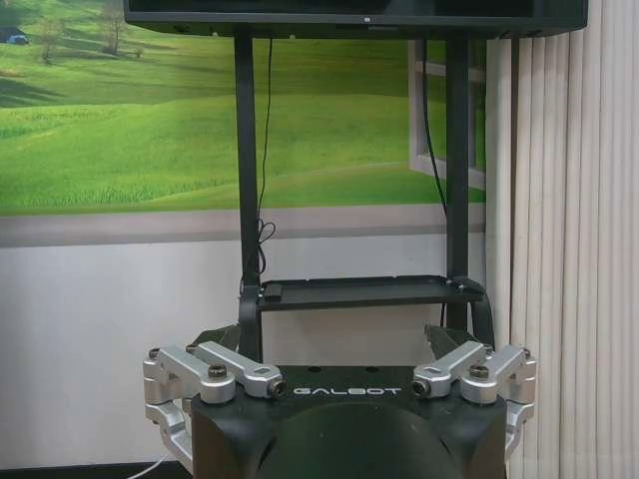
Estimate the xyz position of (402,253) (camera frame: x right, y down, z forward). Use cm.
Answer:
(24.9, 2.9, 110.4)

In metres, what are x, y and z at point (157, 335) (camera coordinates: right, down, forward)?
(-0.442, 0.259, 1.097)

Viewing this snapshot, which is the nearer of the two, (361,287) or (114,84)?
(361,287)

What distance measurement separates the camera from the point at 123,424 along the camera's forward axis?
3.667 feet

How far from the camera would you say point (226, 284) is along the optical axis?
1.092 m

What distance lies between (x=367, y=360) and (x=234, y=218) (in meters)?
0.556

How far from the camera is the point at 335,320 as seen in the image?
1.114 m

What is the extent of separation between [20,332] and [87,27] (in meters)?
0.848

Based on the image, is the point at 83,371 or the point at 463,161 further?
the point at 83,371

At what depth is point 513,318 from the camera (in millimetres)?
981

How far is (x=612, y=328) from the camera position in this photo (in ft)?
3.234

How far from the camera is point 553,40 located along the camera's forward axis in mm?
922

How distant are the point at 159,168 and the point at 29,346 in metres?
0.621

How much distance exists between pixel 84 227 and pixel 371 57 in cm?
90.6

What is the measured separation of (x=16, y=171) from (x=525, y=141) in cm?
131.5

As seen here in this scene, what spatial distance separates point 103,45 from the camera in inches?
40.11

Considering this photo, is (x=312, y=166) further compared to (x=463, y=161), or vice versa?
(x=312, y=166)

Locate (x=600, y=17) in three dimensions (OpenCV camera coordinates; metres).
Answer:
(0.679, -0.538, 0.920)

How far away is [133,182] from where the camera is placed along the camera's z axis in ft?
3.458

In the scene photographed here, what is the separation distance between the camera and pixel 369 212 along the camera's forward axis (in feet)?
3.570

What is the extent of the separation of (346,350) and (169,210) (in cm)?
63.4
